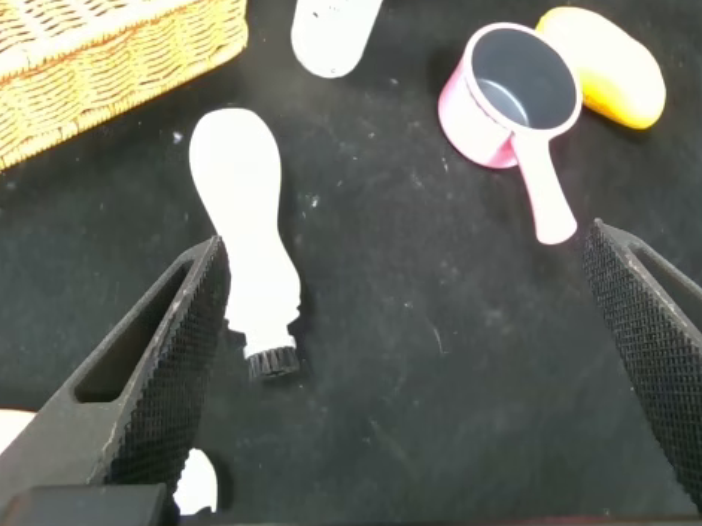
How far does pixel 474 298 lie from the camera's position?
1.009 ft

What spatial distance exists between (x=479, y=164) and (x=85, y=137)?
0.831 feet

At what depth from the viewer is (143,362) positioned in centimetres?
7.9

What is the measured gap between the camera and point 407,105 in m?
0.345

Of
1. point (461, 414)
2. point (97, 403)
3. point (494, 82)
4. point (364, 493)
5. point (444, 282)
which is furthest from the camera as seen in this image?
point (494, 82)

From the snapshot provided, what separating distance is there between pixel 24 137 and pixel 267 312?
0.517 feet

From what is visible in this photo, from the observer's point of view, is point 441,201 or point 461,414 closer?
point 461,414

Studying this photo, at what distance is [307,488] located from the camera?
249 mm

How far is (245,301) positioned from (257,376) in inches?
1.49

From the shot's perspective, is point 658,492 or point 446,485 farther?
point 658,492

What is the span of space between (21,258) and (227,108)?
14.4 centimetres

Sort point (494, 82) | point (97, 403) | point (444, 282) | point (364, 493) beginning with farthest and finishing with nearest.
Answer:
point (494, 82), point (444, 282), point (364, 493), point (97, 403)

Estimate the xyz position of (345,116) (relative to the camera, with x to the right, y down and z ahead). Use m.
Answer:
(-0.004, -0.099, 0.327)

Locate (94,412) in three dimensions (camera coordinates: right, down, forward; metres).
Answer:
(-0.038, 0.022, 0.072)

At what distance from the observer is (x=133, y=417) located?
0.072 meters

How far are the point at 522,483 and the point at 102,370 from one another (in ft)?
0.868

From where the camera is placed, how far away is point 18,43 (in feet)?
0.892

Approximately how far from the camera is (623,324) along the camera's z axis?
103 mm

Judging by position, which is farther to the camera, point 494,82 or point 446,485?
point 494,82

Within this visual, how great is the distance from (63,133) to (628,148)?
0.411 m

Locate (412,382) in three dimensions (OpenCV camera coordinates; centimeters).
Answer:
(3.6, 6.9, 27.9)

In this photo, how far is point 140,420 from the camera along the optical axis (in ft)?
0.243

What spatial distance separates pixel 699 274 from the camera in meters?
0.366
